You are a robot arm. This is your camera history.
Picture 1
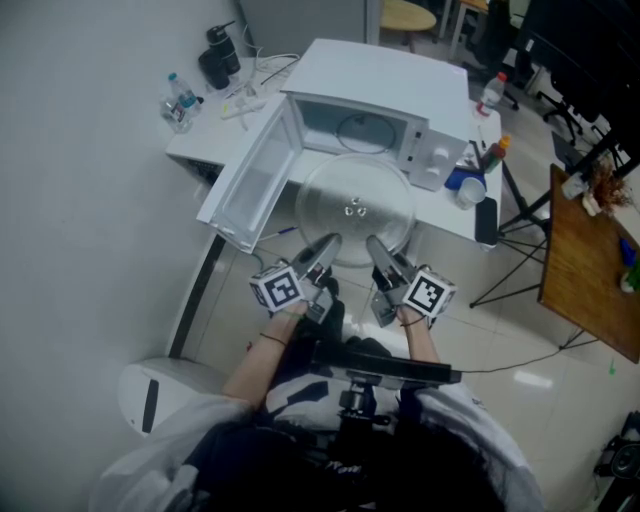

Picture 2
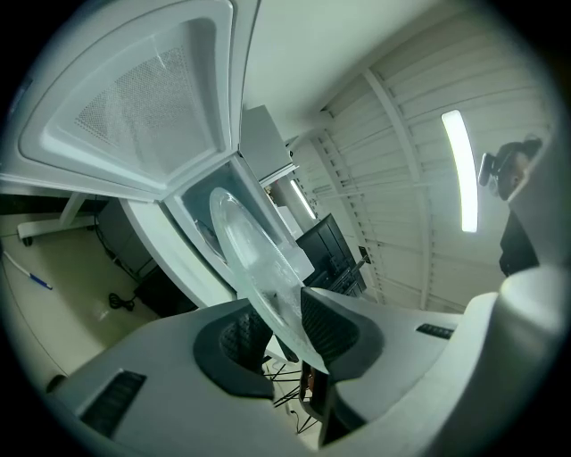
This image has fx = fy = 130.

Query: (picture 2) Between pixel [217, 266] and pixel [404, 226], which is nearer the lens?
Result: Pixel [217, 266]
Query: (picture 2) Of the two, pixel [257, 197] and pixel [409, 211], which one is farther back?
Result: Pixel [409, 211]
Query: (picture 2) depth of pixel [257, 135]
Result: ~0.850m
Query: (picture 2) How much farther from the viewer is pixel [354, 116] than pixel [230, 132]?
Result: ~1.384m
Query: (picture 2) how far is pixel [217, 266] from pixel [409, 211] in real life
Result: ~2.727m
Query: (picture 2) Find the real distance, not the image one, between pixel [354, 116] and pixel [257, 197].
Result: ~2.340m
